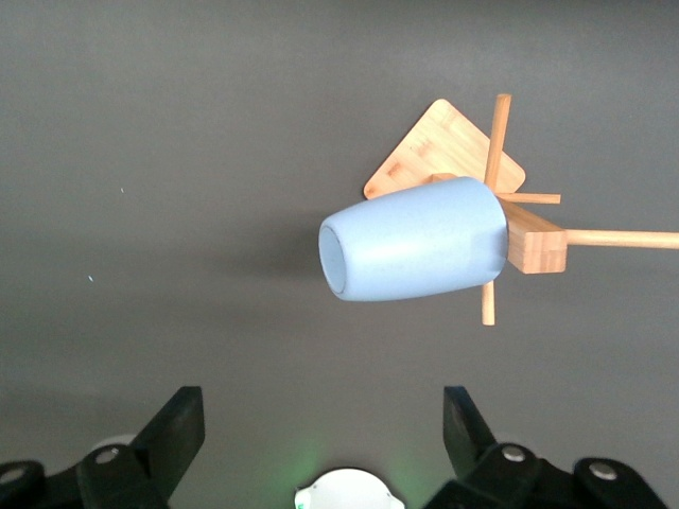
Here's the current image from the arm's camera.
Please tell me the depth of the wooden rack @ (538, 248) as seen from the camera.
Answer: 0.236 m
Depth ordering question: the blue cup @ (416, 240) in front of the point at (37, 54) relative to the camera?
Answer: yes
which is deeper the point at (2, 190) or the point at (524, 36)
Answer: the point at (2, 190)
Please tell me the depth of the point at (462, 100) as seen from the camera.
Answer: 0.525 m
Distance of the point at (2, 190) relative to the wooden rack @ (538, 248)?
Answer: 0.705 m
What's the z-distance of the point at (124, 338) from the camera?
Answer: 0.644 m
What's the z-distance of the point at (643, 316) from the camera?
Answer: 0.593 m
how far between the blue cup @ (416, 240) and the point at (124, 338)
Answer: 0.576 m
